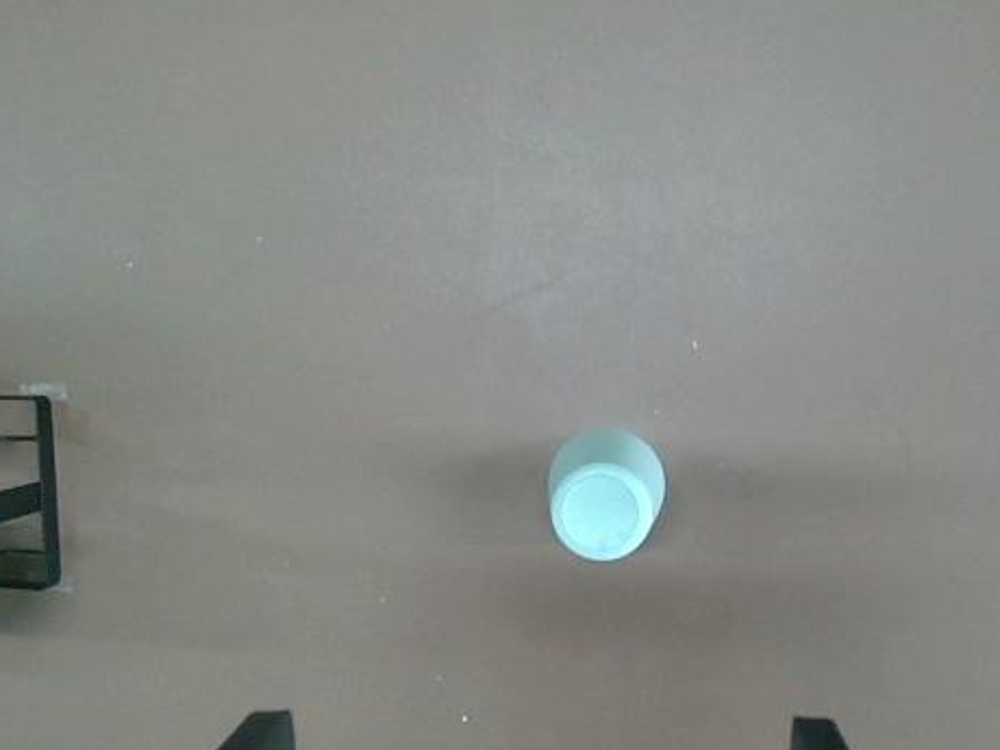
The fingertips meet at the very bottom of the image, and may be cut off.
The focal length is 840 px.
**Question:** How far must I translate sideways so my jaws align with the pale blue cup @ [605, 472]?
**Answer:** Right: 0.012 meters.

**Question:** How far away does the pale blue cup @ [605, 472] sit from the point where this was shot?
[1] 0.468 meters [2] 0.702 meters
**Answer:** 1

